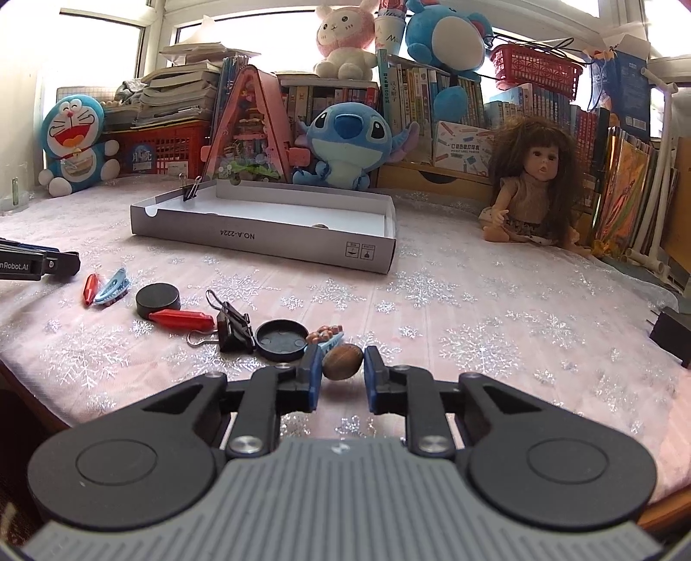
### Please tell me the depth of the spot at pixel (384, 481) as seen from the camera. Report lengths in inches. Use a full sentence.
From where the picture was taken, the spot at pixel (384, 481) is about 1.8 in away.

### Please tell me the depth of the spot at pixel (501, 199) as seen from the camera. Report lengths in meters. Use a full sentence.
The estimated depth of the spot at pixel (501, 199) from the camera is 0.499 m.

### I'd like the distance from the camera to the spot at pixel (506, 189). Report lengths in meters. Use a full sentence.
The spot at pixel (506, 189) is at a depth of 0.497 m.

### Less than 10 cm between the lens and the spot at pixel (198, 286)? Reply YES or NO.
NO

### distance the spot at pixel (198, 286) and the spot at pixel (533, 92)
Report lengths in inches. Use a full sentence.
The Euclidean distance from the spot at pixel (198, 286) to the spot at pixel (533, 92) measures 27.7 in.

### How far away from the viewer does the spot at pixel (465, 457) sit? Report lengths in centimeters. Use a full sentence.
From the lens, the spot at pixel (465, 457) is about 5.3 cm away.

